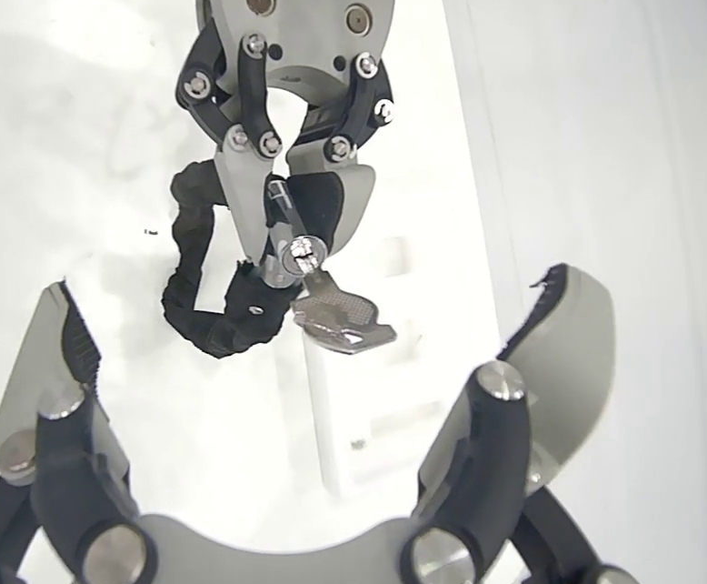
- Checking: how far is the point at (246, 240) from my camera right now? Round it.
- Maybe 17 centimetres.
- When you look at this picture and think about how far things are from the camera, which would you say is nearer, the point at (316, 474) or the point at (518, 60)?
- It looks like the point at (316, 474) is nearer.
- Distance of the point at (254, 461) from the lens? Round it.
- It's roughly 45 centimetres from the lens.
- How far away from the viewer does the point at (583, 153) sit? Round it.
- Depth: 156 centimetres.
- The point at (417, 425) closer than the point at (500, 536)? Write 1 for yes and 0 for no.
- 0
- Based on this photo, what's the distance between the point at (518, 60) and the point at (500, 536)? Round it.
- Roughly 166 centimetres.
